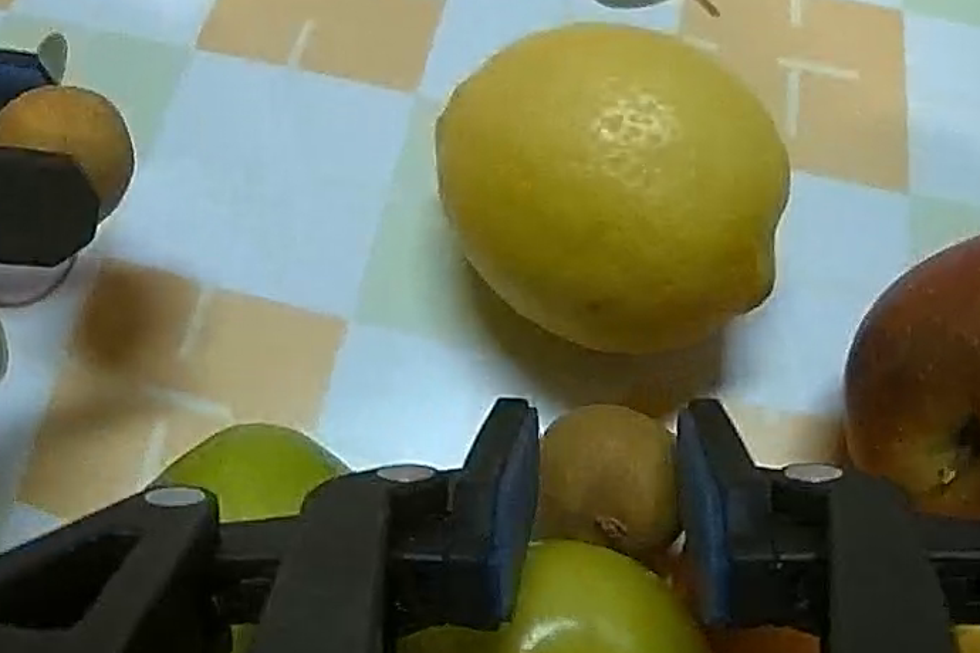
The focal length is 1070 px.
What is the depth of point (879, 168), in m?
0.23
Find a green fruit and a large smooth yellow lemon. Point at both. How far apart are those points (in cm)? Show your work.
Green fruit: at (252, 472), depth ≈ 13.8 cm
Large smooth yellow lemon: at (608, 185), depth ≈ 16.4 cm
Difference across the image ≈ 6.3 cm
Depth difference = 16.4 - 13.8 = 2.6 cm
Total distance = √(difference across the image² + depth difference²) = √(6.3² + 2.6²) = 6.8 cm
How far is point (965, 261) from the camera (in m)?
0.16
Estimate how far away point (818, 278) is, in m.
0.21
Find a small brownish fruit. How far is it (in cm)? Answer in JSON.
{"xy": [608, 477], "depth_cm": 14.7}
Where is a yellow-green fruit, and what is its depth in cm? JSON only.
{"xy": [565, 639], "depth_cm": 11.8}
